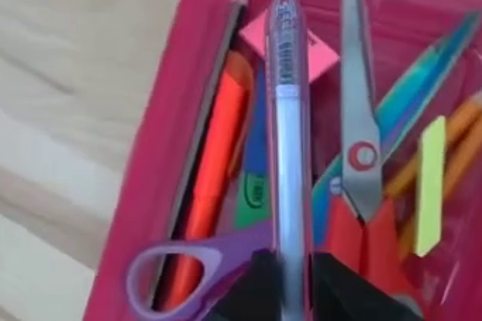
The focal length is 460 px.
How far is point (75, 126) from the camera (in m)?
0.221
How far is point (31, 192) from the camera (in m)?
0.225
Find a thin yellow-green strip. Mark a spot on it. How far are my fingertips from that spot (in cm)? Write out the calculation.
Where the fingertips would meet: at (298, 275), depth ≈ 11.0 cm
Thin yellow-green strip: at (431, 142), depth ≈ 16.0 cm
Ahead = object depth - fingertip depth = 16.0 - 11.0 = 5.0 cm
Right of the fingertips ≈ 5.2 cm
Down from the fingertips ≈ -3.8 cm
Straight-line distance = √(ahead² + right² + down²) = √(5.0² + 5.2² + (-3.8)²) = 8.2 cm
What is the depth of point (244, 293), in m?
0.083
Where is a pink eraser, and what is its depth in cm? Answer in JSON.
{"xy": [323, 55], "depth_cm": 17.0}
